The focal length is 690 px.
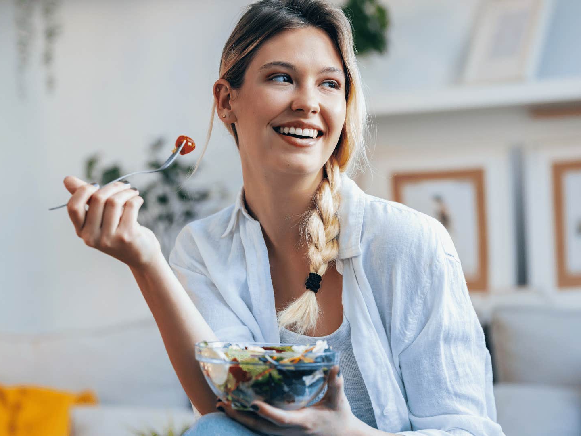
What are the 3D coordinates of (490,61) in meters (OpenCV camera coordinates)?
(0.81, -0.63, 2.77)

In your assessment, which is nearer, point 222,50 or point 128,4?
point 222,50

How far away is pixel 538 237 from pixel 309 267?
1.73 meters

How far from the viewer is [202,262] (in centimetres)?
133

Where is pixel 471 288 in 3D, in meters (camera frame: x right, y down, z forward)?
(0.74, 0.29, 2.81)

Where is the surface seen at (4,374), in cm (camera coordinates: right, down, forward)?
(-92, 50, 222)

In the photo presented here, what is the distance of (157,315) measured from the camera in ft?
3.38

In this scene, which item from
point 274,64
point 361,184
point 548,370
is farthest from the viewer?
point 361,184

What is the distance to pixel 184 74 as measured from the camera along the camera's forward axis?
331cm

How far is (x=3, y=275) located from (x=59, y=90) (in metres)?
0.97

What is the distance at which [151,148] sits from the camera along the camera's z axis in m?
3.08

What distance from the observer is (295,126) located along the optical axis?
1.17 metres

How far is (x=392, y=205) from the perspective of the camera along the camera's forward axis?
122 centimetres

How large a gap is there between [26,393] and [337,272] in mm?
1318

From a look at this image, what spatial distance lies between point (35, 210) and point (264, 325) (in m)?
2.51

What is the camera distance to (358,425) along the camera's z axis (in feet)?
3.03

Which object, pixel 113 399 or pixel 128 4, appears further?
pixel 128 4

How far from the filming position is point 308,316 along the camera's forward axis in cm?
121

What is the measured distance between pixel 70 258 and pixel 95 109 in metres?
0.74

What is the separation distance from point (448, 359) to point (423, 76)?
80.3 inches

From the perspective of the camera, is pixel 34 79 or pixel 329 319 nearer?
pixel 329 319

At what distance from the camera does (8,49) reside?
3.48 metres

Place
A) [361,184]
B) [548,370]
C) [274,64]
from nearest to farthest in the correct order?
[274,64] < [548,370] < [361,184]
